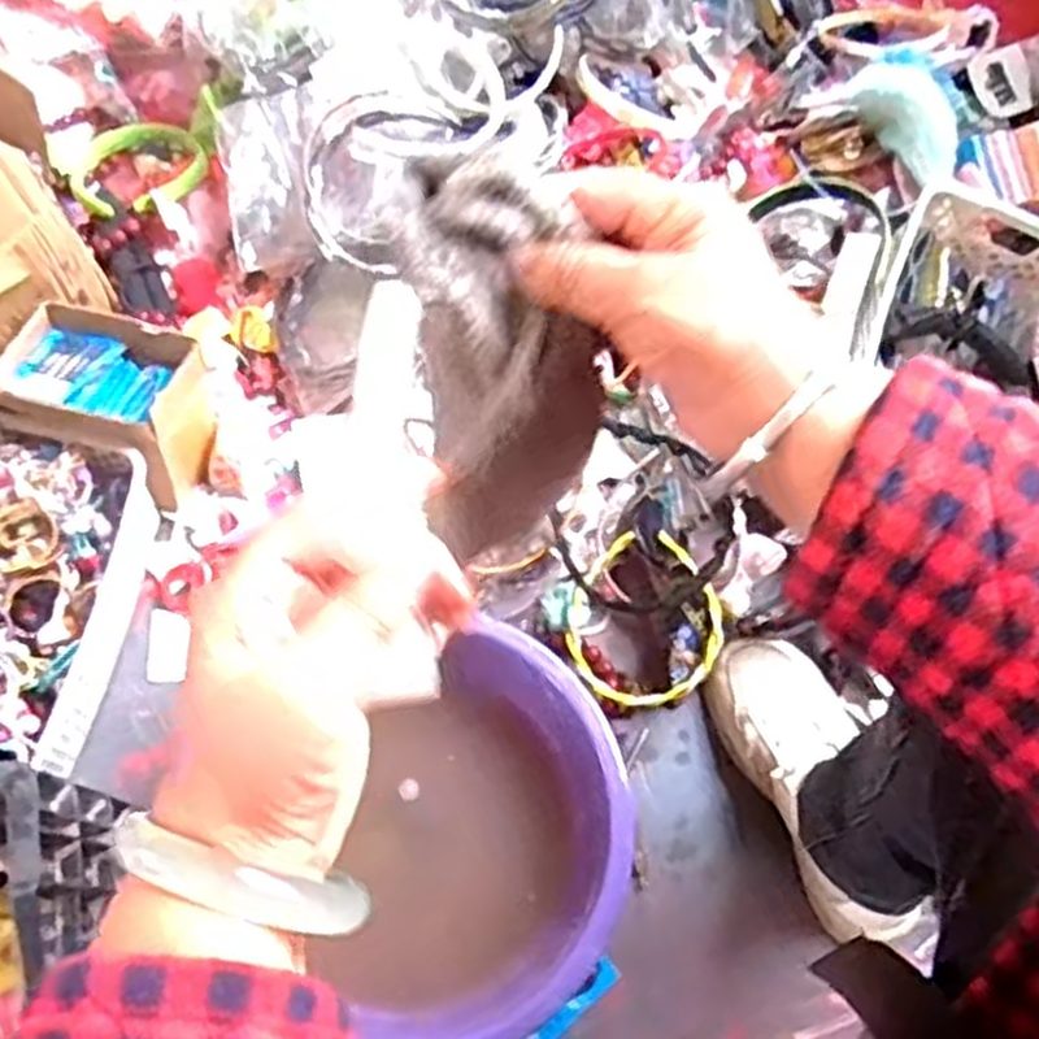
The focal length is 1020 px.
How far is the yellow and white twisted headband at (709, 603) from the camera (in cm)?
79.4
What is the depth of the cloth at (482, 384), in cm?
37.9
